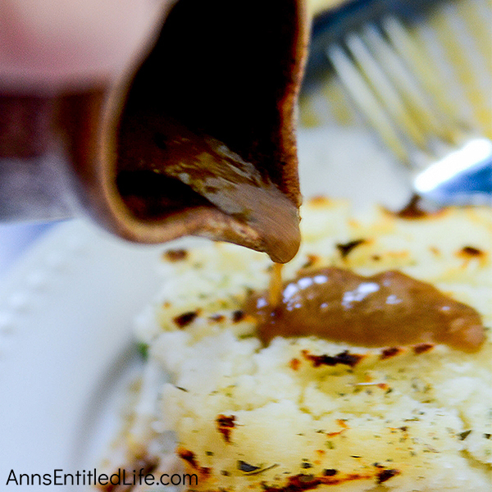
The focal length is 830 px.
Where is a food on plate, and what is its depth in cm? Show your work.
Position in the image: (334, 369)
Edge pixels: (137, 398), (488, 326)
Span in pixels = sqrt((488 - 137)**2 + (398 - 326)**2) = 358 px
True span ~ 7.7 cm
Distance = focal length * true span / span in pixels = 830 * 7.7 / 358 = 17.9 cm
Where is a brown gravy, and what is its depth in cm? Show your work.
Position in the image: (366, 312)
Edge pixels: (246, 302), (480, 320)
Span in pixels = sqrt((480 - 246)**2 + (320 - 302)**2) = 235 px
True span ~ 5.1 cm
Distance = focal length * true span / span in pixels = 830 * 5.1 / 235 = 18.0 cm
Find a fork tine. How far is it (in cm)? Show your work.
Position in the image: (384, 89)
Edge pixels: (348, 35), (422, 148)
Span in pixels = sqrt((422 - 348)**2 + (148 - 35)**2) = 135 px
True span ~ 4.6 cm
Distance = focal length * true span / span in pixels = 830 * 4.6 / 135 = 28.3 cm
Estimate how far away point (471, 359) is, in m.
0.18
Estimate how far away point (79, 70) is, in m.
0.12
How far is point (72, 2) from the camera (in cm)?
11.6
